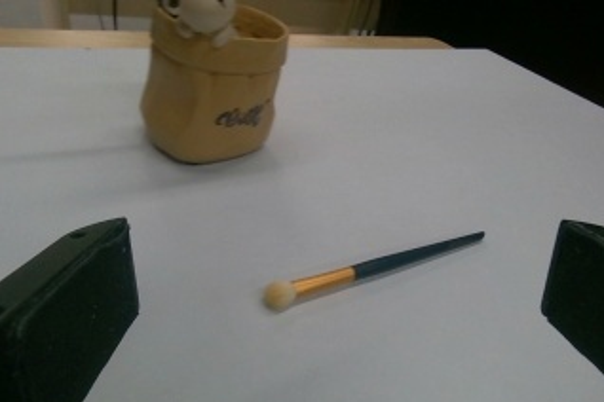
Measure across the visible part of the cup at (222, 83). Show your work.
True size ≈ 7.5 cm
Endpoints: (148, 74), (276, 90)
Size in pixels = √((276 − 148)² + (90 − 74)²) = 129 px
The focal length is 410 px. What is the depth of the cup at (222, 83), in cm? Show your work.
Depth = focal length × true size ÷ size in pixels = 410 × 7.5 ÷ 129 = 23.8 cm
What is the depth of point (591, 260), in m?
0.080
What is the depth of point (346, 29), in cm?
190.2
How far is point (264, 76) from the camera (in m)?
0.238
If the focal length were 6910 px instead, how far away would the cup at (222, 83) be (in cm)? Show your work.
Depth = focal length × true size ÷ size in pixels = 6910 × 7.5 ÷ 129 = 401.7 cm
